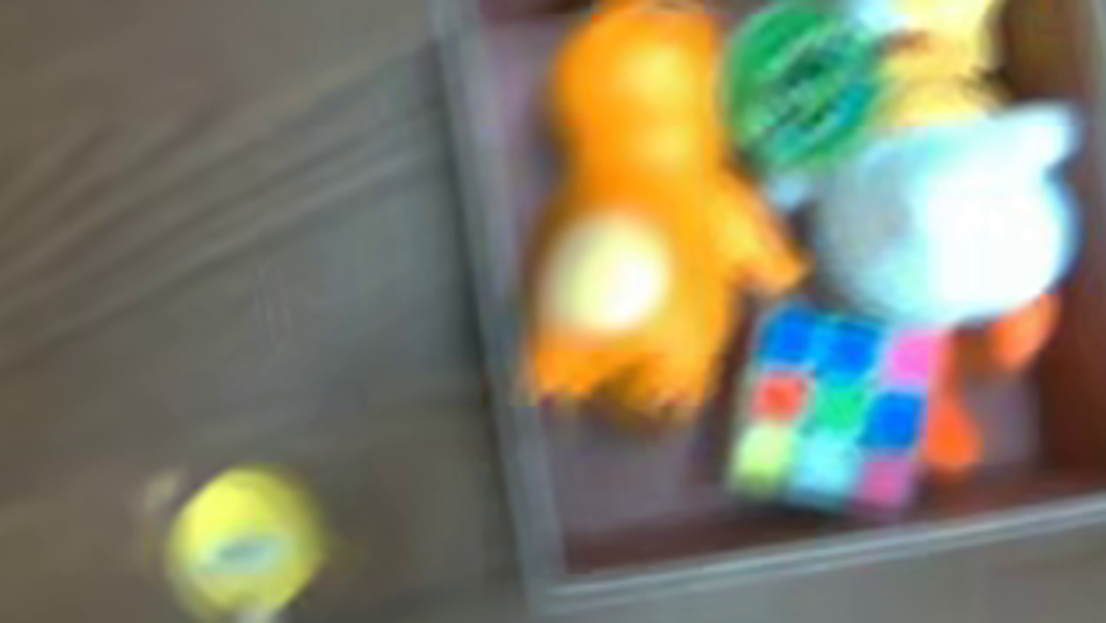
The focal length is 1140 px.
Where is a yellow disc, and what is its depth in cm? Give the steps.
Location: (250, 533)
Edge pixels: (169, 542), (320, 542)
Apparent size = 320 - 169 = 151 px
Actual size ≈ 5.3 cm
Distance from the camera = focal length * actual size / apparent size = 1140 * 5.3 / 151 = 40.0 cm
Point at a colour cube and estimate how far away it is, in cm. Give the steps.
Location: (841, 372)
Edge pixels: (816, 504), (853, 315)
Apparent size = sqrt((853 - 816)^2 + (504 - 315)^2) = 193 px
Actual size ≈ 6.0 cm
Distance from the camera = focal length * actual size / apparent size = 1140 * 6.0 / 193 = 35.4 cm
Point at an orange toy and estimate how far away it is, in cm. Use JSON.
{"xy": [663, 236], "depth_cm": 35.0}
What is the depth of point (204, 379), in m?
0.414
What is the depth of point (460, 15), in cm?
33.0
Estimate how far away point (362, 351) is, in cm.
41.4
